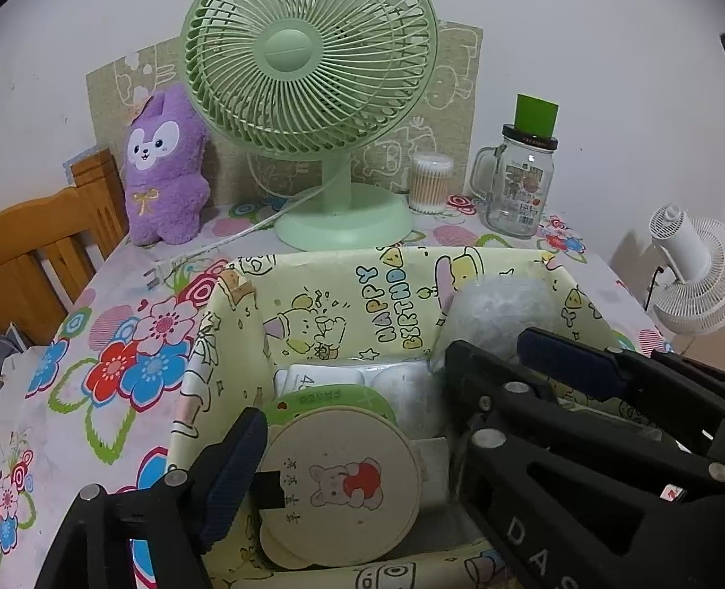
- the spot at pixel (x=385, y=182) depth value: 19.1 inches.
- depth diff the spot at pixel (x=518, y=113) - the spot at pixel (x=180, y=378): 3.7 inches.
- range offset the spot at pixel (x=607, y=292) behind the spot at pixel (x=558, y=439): 10.0 inches.
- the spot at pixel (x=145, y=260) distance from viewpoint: 14.0 inches.
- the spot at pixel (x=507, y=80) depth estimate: 15.1 inches.
